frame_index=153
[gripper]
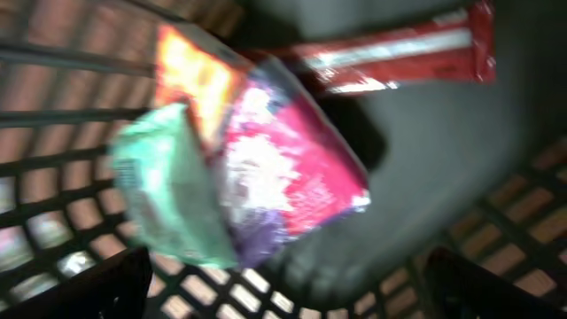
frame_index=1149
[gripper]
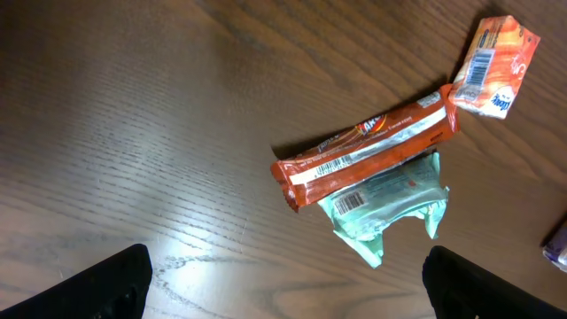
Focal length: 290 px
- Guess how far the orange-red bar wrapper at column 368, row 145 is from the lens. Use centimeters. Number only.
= 24.3
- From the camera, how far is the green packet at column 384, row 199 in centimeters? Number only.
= 24.3
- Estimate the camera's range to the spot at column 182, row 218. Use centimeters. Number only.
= 25.0
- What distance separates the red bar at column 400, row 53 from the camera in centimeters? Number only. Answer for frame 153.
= 20.3
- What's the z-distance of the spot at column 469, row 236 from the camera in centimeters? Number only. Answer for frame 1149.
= 33.4
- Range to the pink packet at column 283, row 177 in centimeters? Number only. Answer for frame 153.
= 19.5
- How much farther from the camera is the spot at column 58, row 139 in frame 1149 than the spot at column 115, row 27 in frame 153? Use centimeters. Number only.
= 6.2
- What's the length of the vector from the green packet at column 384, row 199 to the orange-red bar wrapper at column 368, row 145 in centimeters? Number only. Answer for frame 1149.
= 4.8
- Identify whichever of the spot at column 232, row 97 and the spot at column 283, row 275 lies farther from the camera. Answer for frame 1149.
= spot at column 283, row 275
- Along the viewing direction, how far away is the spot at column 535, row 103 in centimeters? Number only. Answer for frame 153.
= 20.3
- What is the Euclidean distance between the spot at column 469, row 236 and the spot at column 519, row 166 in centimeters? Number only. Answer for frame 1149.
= 9.5
